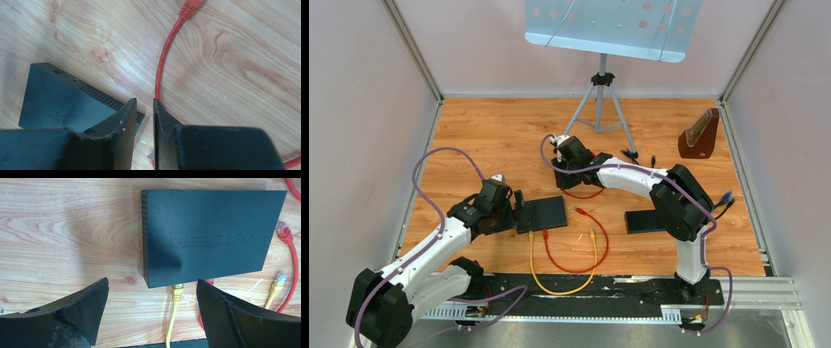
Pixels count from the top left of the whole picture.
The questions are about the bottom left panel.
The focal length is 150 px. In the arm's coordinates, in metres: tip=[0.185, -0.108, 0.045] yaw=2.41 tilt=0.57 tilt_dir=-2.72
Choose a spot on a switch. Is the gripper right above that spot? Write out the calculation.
Switch: at (213, 234)
Where the gripper would land: (148, 275)
Gap right in the image: about 0.071 m
Gap up in the image: about 0.042 m
Image right, in the arm's axes = (cos(yaw), sin(yaw)) = (cos(2.41), sin(2.41)) = (-0.744, 0.668)
Image up, in the arm's axes = (-sin(yaw), cos(yaw)) = (-0.668, -0.744)
Move = gap right * image right + gap up * image up = 0.071 * (-0.744, 0.668) + 0.042 * (-0.668, -0.744) = (-0.081, 0.016) m
Goal = tip + move = (0.185, -0.108) + (-0.081, 0.016) = (0.104, -0.092) m
Length of the move = sqrt((-0.081)^2 + 0.016^2) = 0.083 m
Lined up (within 0.02 m)? 0.083 >= 0.02, so no
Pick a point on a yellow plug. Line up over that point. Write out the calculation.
Yellow plug: at (177, 292)
Where the gripper would land: (148, 275)
Gap right in the image: about 0.041 m
Gap up in the image: about -0.032 m
Image right, in the arm's axes = (cos(yaw), sin(yaw)) = (cos(2.41), sin(2.41)) = (-0.744, 0.668)
Image up, in the arm's axes = (-sin(yaw), cos(yaw)) = (-0.668, -0.744)
Move = gap right * image right + gap up * image up = 0.041 * (-0.744, 0.668) + (-0.032) * (-0.668, -0.744) = (-0.009, 0.051) m
Goal = tip + move = (0.185, -0.108) + (-0.009, 0.051) = (0.176, -0.057) m
Length of the move = sqrt((-0.009)^2 + 0.051^2) = 0.052 m
Lined up before the move (within 0.02 m)? 0.052 >= 0.02, so no
